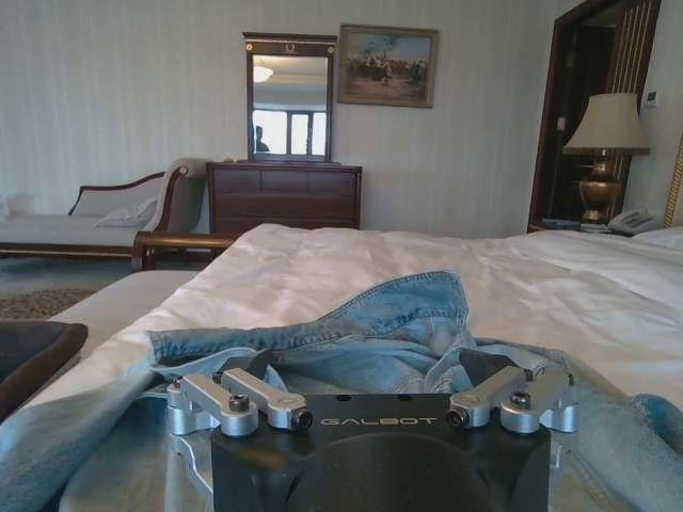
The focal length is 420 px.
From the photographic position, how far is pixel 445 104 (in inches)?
140.77

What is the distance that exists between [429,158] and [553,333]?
10.192 ft

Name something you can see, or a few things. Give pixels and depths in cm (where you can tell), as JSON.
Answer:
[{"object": "denim jacket", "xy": [395, 332], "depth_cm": 61.5}, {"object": "lamp", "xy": [606, 139], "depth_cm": 227.5}, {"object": "dark dresser", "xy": [283, 197], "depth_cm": 320.1}, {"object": "bed", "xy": [352, 260], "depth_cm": 118.2}, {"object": "chaise", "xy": [102, 213]}, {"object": "mirror", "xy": [291, 101]}]

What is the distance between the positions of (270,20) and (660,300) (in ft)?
11.242

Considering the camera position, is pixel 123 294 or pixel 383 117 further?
pixel 383 117

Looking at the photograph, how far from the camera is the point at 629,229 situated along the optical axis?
2.122 meters

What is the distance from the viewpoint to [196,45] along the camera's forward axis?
132.96 inches

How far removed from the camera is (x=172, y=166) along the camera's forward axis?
2.905 metres

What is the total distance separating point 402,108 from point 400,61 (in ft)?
1.215

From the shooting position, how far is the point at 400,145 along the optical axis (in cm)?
363.3

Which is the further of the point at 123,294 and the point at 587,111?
the point at 587,111

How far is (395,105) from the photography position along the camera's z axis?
354.7cm

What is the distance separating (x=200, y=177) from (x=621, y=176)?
287.9 cm

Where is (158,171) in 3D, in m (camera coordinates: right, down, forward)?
(-1.571, -0.766, 3.577)

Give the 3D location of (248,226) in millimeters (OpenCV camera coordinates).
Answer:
(-729, -265, 3247)

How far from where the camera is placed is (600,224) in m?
2.386

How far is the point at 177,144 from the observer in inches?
139.30

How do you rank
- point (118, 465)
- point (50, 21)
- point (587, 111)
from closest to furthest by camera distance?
point (118, 465), point (587, 111), point (50, 21)
